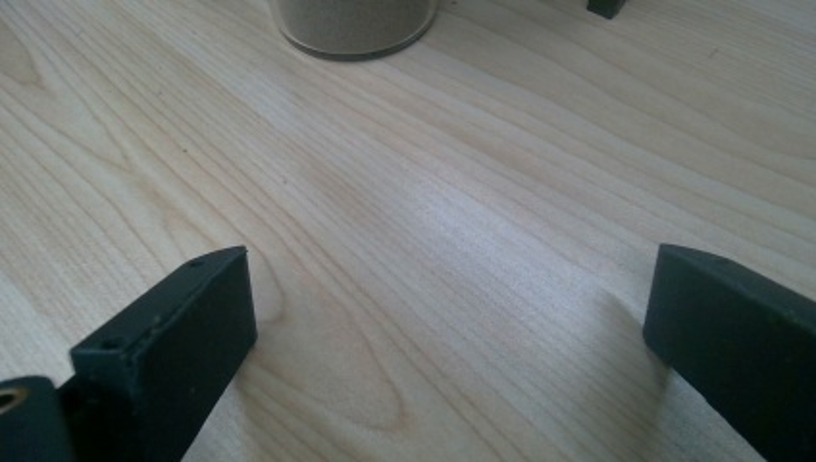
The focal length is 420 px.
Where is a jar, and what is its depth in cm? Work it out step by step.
Pixel: (355, 24)
Opposite edges: (281, 30), (426, 30)
Size in the image = 426 - 281 = 145 px
Physical size: about 3.5 cm
Depth = focal length * physical size / size in the image = 420 * 3.5 / 145 = 10.1 cm
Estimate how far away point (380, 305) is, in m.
0.074
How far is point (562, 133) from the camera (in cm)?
9.2
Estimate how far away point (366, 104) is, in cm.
9.5
